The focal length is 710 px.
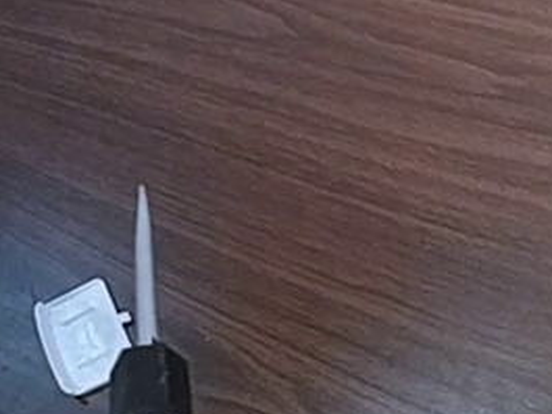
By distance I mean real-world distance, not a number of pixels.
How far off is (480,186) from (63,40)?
0.848 ft

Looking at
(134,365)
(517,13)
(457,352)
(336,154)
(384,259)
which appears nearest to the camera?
(134,365)

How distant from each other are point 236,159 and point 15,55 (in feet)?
0.559

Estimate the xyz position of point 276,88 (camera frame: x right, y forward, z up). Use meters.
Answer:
(0.000, 0.362, 0.061)

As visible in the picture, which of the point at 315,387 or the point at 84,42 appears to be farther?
the point at 84,42

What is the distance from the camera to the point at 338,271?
30.6 centimetres

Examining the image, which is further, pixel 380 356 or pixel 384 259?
pixel 384 259

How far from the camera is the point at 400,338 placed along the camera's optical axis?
0.287 metres

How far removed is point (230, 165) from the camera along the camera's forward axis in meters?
0.343

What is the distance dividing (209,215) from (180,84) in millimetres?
85

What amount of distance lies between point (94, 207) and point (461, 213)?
176 millimetres

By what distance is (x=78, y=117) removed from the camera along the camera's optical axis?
0.374m

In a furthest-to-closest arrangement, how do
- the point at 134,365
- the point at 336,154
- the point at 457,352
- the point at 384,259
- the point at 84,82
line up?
the point at 84,82 > the point at 336,154 > the point at 384,259 > the point at 457,352 > the point at 134,365

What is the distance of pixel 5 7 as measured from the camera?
0.435 m

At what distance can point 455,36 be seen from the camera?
36.0 centimetres

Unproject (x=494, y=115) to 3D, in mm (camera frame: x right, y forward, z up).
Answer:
(107, 332, 42)

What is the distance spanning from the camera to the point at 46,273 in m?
0.327

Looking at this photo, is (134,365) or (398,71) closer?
(134,365)

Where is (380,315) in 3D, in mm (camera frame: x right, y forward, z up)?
(44, 293, -45)

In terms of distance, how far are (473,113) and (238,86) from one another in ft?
0.401

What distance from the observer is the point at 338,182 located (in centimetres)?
32.8

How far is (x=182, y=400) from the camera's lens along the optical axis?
0.106 m

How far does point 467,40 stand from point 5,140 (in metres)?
0.259
